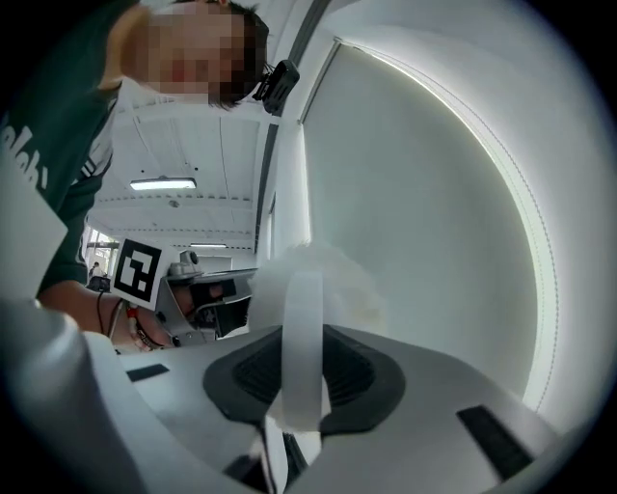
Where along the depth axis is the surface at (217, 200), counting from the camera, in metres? 2.37
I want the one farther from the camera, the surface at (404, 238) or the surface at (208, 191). surface at (208, 191)
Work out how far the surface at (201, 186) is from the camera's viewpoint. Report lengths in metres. 1.97
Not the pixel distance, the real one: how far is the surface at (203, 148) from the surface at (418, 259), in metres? 2.31
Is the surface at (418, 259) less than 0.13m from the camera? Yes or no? No
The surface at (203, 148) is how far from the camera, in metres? 1.37
